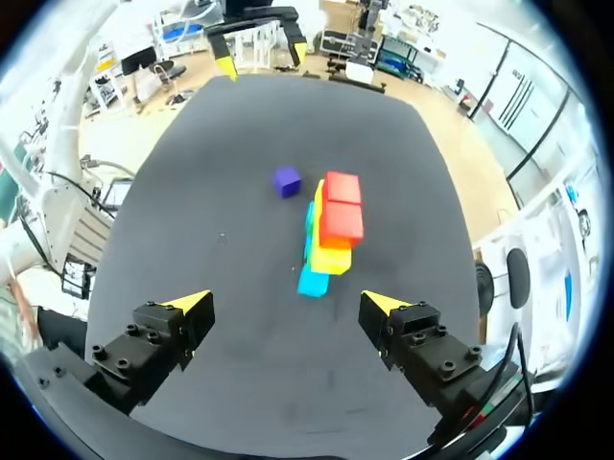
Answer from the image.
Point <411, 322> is 18.3 centimeters above the tabletop.
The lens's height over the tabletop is 25.1 centimeters.
